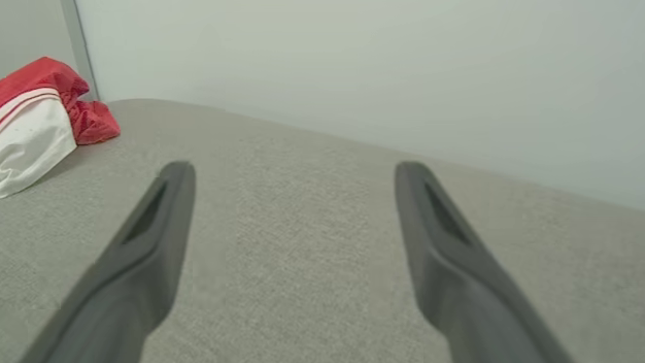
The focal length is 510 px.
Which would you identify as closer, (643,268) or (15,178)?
(643,268)

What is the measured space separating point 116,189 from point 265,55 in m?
0.41

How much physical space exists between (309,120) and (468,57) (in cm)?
26.2

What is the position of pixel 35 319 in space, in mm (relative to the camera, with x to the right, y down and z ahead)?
(-172, 83, 294)

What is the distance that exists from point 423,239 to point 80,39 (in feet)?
3.66

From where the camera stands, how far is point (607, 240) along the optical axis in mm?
354

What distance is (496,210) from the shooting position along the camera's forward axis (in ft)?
1.28

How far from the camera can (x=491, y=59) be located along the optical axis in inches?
23.13

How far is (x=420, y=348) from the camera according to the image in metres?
0.27

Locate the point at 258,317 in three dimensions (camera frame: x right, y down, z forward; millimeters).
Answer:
(-37, 77, 290)

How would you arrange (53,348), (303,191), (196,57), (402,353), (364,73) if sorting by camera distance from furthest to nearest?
1. (196,57)
2. (364,73)
3. (303,191)
4. (402,353)
5. (53,348)

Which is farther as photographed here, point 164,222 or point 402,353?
point 402,353

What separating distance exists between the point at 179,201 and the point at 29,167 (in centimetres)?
41.4

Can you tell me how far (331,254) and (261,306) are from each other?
0.06 metres

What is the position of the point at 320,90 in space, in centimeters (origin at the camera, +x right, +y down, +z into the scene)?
(-0.2, -13.6, 73.7)

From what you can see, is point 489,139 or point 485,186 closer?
point 485,186

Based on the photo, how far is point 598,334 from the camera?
277 mm

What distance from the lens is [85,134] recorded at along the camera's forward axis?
0.50 meters

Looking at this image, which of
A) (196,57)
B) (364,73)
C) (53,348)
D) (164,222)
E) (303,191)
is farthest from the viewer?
(196,57)

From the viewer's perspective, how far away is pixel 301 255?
33.6 cm

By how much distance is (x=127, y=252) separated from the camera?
8.3 centimetres

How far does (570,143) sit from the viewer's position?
582 mm

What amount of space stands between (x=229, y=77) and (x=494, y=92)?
0.43m
